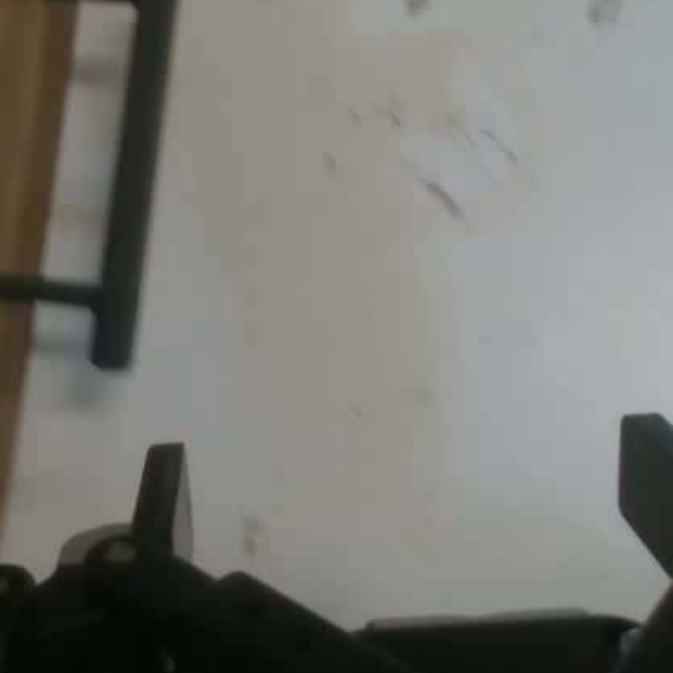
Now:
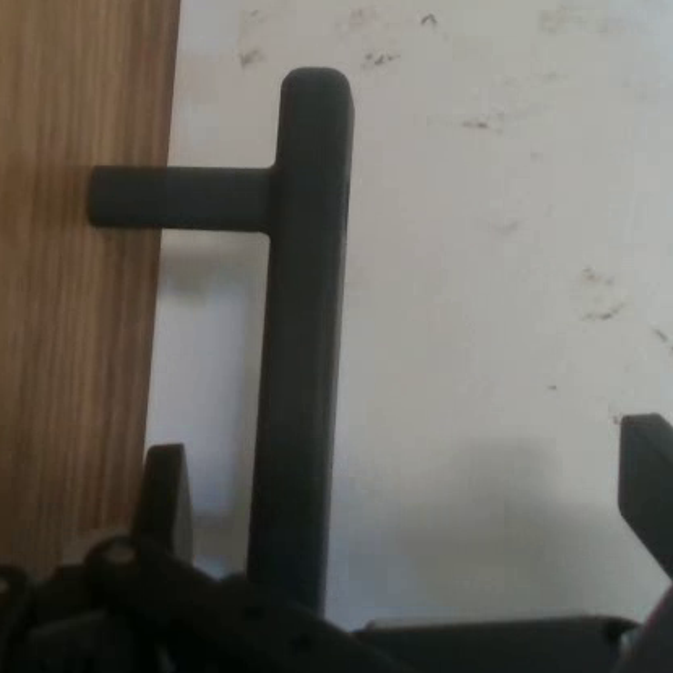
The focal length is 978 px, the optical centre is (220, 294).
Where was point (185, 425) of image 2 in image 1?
[81, 157]
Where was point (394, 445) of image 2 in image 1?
[202, 168]
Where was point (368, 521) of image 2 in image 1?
[184, 209]
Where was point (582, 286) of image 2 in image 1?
[310, 84]
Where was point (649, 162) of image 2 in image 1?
[349, 21]
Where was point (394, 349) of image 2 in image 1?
[206, 116]
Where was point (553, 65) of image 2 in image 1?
out of view
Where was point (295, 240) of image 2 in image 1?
[150, 7]
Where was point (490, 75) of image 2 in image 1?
out of view
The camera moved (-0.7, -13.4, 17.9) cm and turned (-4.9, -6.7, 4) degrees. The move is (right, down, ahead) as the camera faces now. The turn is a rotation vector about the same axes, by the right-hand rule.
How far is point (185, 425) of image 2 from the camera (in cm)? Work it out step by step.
Same point in image 1: (81, 157)
Lens distortion: small
Without the rotation = (81, 157) rotated by (4.9, 6.7, -4) degrees = (183, 78)
Shift in y = 78 - 425 = -347 px
Pixels from centre = 78 - 294 = -216 px
Depth = (focal length * move down - pixels from centre * move ahead) / shift = (978 * (-13.4) - (-216) * 17.9) / (-347) = (-13105.2 - (-3866.4)) / (-347) = -9238.8 / (-347) = 26.6 cm
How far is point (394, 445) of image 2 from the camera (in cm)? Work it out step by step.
Same point in image 1: (202, 168)
Lens distortion: small
Without the rotation = (202, 168) rotated by (4.9, 6.7, -4) degrees = (305, 79)
Shift in y = 79 - 445 = -366 px
Pixels from centre = 79 - 294 = -215 px
Depth = (focal length * move down - pixels from centre * move ahead) / shift = (978 * (-13.4) - (-215) * 17.9) / (-366) = (-13105.2 - (-3848.5)) / (-366) = -9256.7 / (-366) = 25.3 cm
